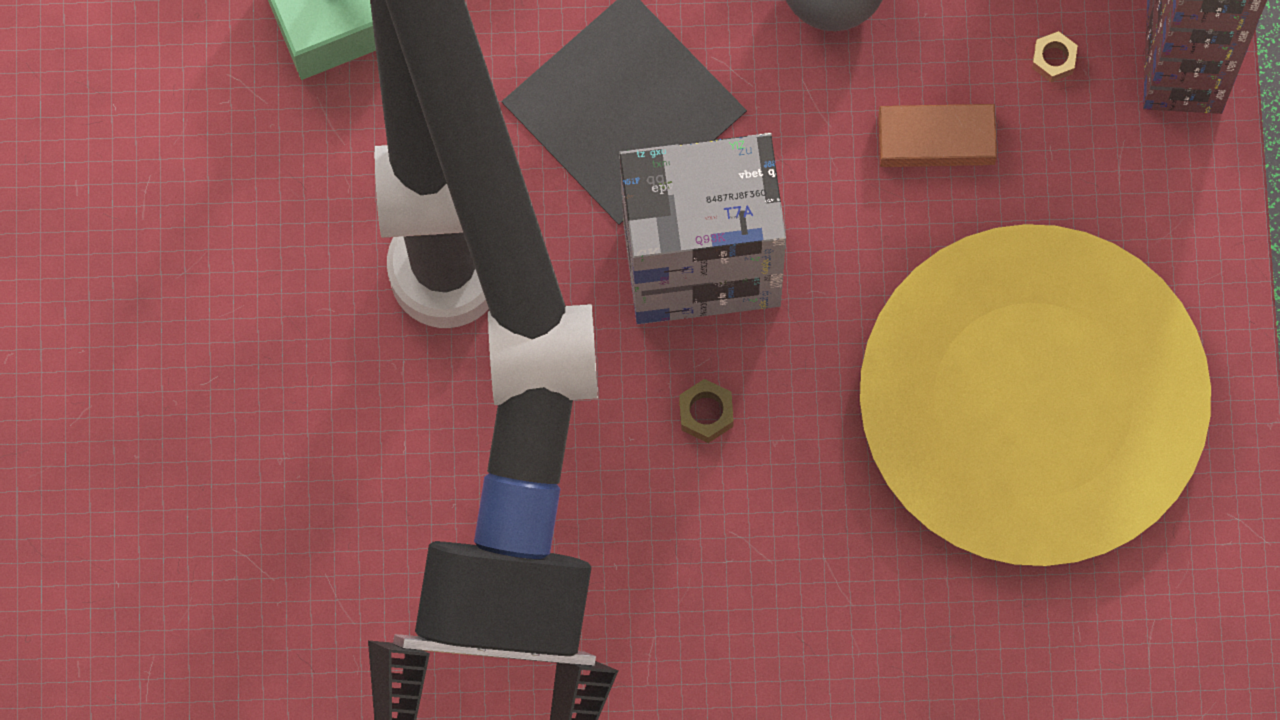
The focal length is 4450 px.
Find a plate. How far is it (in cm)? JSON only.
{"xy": [1035, 395], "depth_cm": 274.5}
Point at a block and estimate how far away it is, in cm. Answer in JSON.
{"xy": [937, 135], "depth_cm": 276.9}
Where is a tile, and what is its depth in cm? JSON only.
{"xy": [620, 99], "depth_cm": 279.4}
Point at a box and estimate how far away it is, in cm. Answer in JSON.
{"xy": [703, 228], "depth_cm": 261.0}
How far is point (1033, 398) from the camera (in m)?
2.744
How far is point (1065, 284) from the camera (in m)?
2.756
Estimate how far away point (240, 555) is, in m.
2.731
